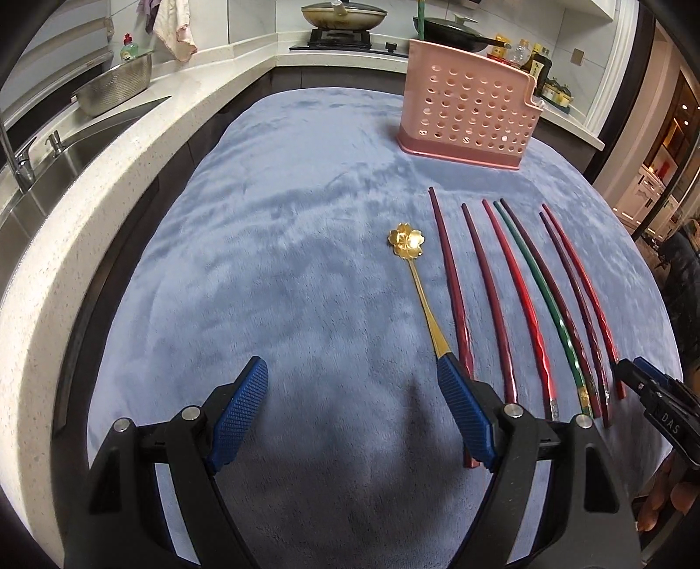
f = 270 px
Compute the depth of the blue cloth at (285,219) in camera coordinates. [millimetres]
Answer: 210 millimetres
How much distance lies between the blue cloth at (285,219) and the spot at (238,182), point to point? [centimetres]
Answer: 9 centimetres
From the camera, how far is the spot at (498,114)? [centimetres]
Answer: 24 centimetres
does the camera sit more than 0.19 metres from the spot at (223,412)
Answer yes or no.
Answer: no
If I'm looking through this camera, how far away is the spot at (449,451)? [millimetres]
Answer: 123 millimetres
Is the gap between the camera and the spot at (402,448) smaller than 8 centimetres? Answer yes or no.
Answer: no
